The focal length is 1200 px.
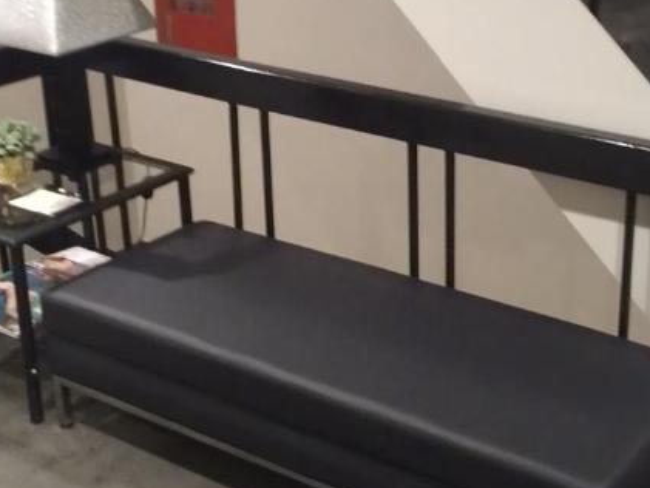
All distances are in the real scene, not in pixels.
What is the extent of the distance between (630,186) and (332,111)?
0.71m

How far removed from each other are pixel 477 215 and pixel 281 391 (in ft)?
3.60

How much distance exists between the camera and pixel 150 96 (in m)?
3.72

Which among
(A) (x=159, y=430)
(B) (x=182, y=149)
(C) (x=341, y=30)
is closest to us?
(A) (x=159, y=430)

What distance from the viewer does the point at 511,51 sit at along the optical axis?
2.32m

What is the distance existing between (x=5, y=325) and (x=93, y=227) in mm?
541

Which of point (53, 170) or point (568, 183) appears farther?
point (53, 170)

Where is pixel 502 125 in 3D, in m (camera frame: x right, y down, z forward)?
(0.35, -0.23, 2.33)

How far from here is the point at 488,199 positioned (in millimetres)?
3034

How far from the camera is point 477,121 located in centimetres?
236

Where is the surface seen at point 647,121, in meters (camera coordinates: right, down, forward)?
(0.59, -0.23, 2.17)

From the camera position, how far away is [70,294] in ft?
8.07

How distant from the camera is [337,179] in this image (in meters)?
3.36

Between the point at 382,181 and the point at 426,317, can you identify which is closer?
the point at 426,317

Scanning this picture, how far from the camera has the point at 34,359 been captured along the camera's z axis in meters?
2.62

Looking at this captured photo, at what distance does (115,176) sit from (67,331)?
1.79ft

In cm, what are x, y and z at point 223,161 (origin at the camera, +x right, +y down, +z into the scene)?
(-30, -25, 363)

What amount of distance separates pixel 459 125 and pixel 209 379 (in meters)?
0.69

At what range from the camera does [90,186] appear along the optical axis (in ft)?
9.46

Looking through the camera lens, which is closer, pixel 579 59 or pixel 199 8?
pixel 579 59

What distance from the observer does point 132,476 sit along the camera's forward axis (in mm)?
2483

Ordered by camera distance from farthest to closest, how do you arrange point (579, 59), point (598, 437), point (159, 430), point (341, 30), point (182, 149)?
point (182, 149) → point (341, 30) → point (159, 430) → point (579, 59) → point (598, 437)

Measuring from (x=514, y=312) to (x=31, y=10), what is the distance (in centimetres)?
109
